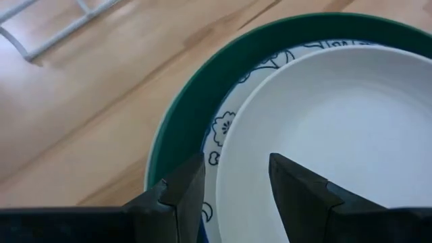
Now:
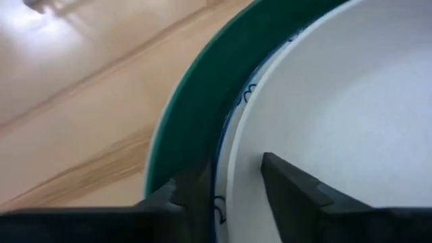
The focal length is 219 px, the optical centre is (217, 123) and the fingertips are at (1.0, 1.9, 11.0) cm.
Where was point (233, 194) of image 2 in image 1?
[221, 196]
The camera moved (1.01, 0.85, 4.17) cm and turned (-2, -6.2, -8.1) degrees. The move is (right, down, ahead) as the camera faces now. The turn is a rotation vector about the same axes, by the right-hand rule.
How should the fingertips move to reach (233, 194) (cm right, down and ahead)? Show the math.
In image 1: (221, 196)
Lens distortion: small
Without the rotation = (221, 196) rotated by (2, 6.2, 8.1) degrees = (235, 189)
Parallax in y = 189 − 194 = -5 px, too small to triangulate
Depth by eye ≈ 9.3 cm
Right of the camera = (x − centre x) × depth / focal length = (233 − 217) × 9.3 / 219 = 0.7 cm
Down from the camera = (y − centre y) × depth / focal length = (194 − 123) × 9.3 / 219 = 3.0 cm
From the fingertips = (right, down, depth) − fingertips = (0.7, 3.0, 9.3) − (1.0, 1.9, 11.0) = (-0.3, 1.1, -1.7) cm
Between the fingers? yes
